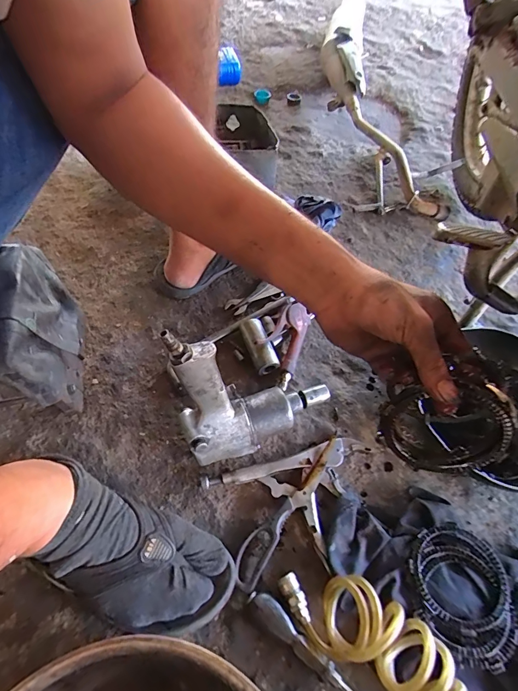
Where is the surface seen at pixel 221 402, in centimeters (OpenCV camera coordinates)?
(-4.6, 6.9, 46.7)

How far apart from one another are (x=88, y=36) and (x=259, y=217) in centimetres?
18.1

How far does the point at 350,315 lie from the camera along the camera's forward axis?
322mm

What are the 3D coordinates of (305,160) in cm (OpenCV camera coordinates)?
(11.1, -43.7, 91.0)

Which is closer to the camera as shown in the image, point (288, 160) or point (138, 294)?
point (138, 294)

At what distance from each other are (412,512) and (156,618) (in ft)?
1.03

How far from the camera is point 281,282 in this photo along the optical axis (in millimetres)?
349

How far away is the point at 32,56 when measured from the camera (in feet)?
0.99

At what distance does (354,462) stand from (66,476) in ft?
1.18

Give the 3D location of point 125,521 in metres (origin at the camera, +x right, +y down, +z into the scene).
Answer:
(-0.138, 0.182, 0.398)

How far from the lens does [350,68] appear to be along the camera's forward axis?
0.95m

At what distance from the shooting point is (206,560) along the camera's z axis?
16.30 inches

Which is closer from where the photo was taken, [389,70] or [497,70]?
[497,70]

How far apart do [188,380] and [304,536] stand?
0.24 metres

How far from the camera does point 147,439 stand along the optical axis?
0.53 m

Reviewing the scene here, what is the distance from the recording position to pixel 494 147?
1.723 feet

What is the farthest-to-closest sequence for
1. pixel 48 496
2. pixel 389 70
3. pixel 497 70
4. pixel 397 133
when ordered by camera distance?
pixel 389 70 → pixel 397 133 → pixel 497 70 → pixel 48 496

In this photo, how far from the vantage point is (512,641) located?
0.40 metres

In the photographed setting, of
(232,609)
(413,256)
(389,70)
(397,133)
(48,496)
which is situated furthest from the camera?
(389,70)

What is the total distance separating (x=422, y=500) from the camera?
1.594ft

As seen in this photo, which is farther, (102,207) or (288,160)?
(288,160)

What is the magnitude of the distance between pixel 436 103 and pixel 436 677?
1.25m

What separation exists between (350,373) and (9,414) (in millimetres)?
505
